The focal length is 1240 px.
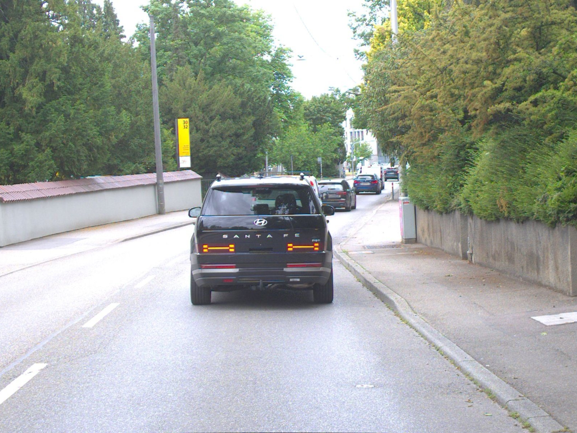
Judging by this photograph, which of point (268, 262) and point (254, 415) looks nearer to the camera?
point (254, 415)

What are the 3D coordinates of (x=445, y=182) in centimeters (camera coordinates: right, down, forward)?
(302, -65, 2374)

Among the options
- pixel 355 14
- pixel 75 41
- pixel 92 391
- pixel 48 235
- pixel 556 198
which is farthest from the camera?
pixel 355 14

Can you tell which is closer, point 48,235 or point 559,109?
point 559,109

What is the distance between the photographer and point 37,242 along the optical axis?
37.7 m

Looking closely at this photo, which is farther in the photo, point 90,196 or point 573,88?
point 90,196

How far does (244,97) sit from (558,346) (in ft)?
220

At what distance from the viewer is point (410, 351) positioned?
38.2 feet

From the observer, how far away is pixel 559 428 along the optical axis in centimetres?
780

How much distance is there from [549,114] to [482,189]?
3928 mm

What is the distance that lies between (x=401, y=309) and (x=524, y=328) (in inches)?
125

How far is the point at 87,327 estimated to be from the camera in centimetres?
1379

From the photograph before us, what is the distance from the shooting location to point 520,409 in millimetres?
8490

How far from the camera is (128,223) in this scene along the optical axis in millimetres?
47623

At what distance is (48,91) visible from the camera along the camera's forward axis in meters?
43.2

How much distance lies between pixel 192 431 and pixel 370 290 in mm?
10865

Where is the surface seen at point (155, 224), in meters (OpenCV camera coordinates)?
(-5.06, 0.30, 47.10)

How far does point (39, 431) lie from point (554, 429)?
3.25m

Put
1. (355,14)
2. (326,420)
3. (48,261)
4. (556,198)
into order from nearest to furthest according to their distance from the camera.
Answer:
1. (326,420)
2. (556,198)
3. (48,261)
4. (355,14)

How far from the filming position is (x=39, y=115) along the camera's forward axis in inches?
1769

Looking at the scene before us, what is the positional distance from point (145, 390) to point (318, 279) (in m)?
6.03

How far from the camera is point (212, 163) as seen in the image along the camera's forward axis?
7723 centimetres

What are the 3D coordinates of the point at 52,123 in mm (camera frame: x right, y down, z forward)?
(-8592, -3340, 44852)
